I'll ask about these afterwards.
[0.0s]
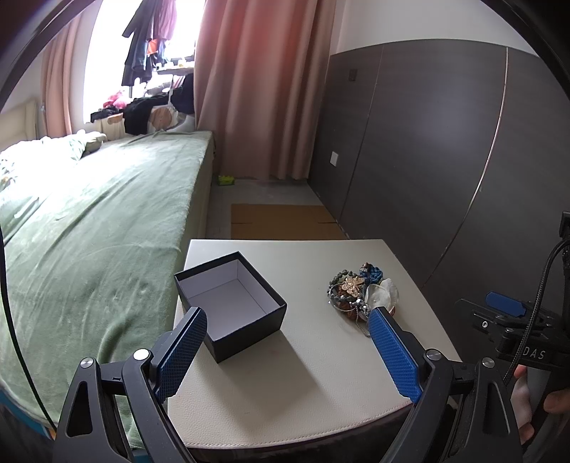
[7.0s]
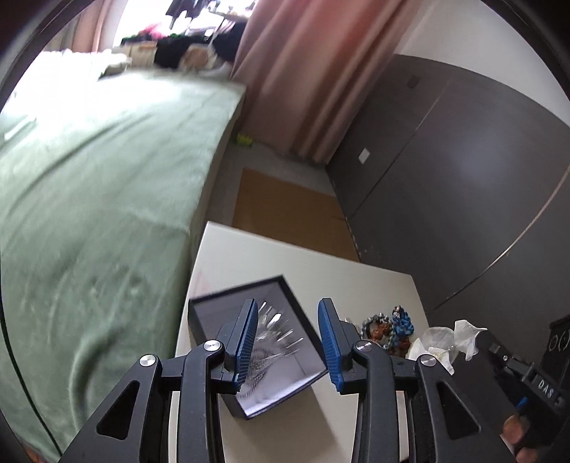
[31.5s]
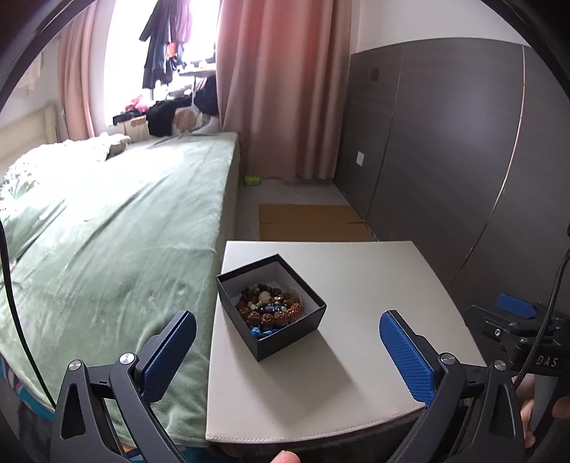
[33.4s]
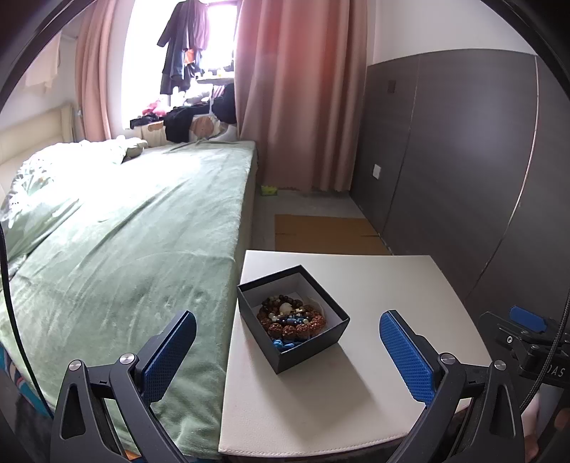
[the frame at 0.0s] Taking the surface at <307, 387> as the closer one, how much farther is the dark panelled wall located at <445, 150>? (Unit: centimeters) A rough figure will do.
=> 34 centimetres.
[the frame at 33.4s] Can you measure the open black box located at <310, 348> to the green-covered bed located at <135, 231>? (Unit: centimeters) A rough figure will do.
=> I get 50 centimetres.
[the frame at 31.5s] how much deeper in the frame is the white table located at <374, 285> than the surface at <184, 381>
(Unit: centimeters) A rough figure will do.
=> 16 centimetres behind.
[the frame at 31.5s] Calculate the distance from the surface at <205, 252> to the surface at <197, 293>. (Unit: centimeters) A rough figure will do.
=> Straight line: 10 centimetres.
